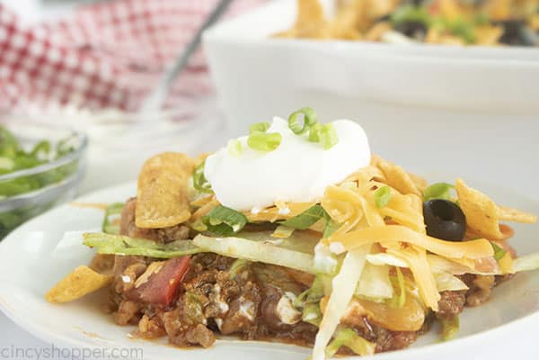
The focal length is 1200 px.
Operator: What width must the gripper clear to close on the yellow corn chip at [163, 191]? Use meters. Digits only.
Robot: 0.018
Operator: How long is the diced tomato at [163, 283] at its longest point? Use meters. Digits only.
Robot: 0.021
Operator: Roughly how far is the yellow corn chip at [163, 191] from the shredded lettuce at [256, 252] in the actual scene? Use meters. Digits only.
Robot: 0.050
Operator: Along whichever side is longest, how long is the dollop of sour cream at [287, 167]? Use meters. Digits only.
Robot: 0.054
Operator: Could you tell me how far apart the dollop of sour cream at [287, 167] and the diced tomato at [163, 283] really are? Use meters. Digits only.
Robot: 0.056
